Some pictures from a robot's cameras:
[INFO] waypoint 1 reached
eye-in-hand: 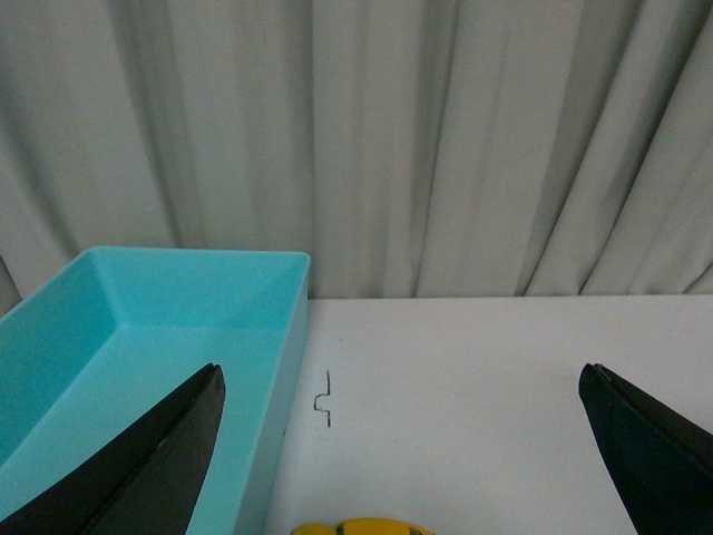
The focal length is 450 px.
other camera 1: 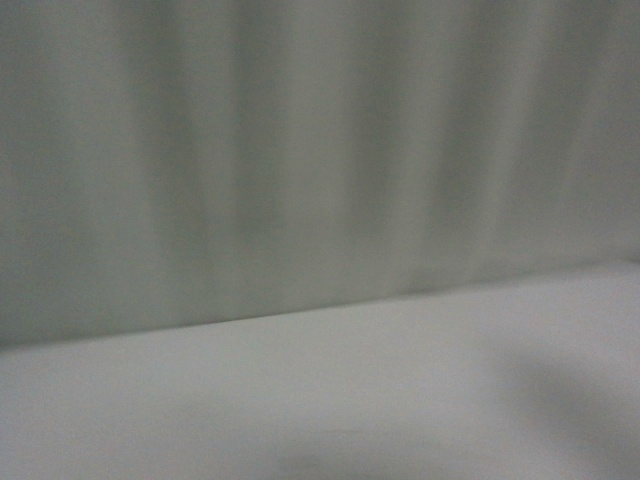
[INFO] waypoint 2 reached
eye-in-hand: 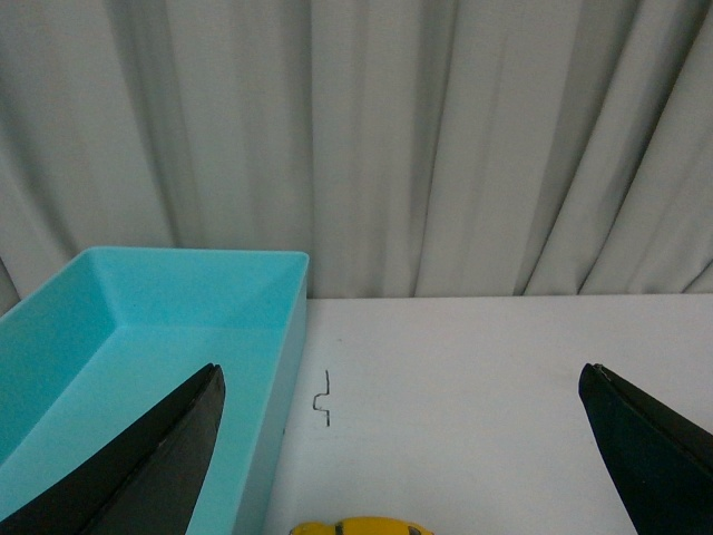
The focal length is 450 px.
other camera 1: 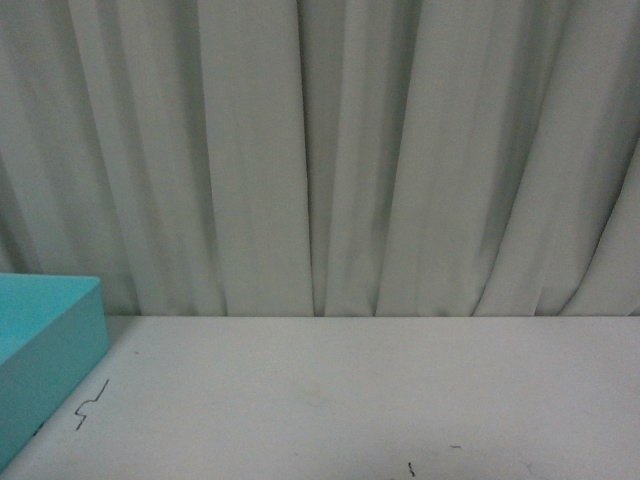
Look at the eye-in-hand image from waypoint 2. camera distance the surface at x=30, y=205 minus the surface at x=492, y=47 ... 0.07 metres
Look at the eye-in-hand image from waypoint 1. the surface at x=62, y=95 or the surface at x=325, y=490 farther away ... the surface at x=62, y=95
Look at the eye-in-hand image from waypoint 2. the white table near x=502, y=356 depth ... 0.48 metres
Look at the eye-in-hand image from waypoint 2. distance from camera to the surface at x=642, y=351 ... 0.49 metres
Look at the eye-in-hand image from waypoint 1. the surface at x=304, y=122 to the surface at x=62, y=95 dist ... 0.22 metres
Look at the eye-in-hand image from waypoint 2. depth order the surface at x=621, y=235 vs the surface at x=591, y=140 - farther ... the surface at x=621, y=235
